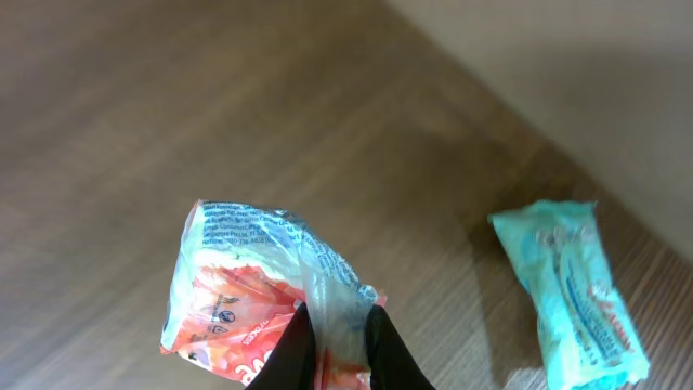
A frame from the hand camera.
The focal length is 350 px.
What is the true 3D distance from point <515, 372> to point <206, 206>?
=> Approximately 246mm.
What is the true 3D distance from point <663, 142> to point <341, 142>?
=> Approximately 232mm.
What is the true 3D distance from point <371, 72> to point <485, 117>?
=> Approximately 104mm.
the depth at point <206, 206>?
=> I'd estimate 84mm.
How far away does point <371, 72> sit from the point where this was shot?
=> Depth: 297mm.
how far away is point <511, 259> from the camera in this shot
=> Approximately 245mm.
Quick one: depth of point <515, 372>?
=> About 238mm.
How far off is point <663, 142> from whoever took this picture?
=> Approximately 249mm.
